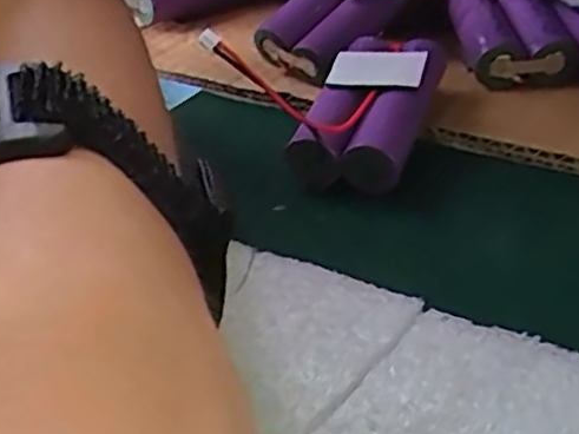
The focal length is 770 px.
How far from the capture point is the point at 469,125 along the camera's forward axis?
0.257m

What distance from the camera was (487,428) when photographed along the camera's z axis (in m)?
0.142

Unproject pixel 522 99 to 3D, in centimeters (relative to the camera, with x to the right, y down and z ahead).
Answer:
(8.2, -4.1, 27.1)

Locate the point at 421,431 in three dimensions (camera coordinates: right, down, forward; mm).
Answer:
(25, 40, 143)

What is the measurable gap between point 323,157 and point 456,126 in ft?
0.173

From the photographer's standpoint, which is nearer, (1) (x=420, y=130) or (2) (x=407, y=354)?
(2) (x=407, y=354)

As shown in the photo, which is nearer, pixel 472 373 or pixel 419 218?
pixel 472 373

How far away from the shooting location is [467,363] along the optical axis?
0.158m

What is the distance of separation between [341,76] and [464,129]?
0.045 m

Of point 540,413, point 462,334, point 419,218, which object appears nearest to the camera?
point 540,413

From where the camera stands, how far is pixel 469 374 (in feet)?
0.508

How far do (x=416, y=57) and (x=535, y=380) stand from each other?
0.133 metres

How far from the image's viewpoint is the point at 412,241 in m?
0.242

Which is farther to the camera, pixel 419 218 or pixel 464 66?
pixel 464 66

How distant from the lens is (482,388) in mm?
151

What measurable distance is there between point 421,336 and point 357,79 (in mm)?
107

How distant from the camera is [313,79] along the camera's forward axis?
11.26 inches

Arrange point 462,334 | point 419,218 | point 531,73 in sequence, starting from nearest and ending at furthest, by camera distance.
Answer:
1. point 462,334
2. point 419,218
3. point 531,73

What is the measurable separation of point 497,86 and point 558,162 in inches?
2.03

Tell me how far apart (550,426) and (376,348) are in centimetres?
3.7

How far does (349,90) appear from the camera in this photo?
0.812 feet

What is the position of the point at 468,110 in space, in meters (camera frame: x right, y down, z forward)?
(0.062, -0.037, 0.265)

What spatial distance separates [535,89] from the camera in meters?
0.281
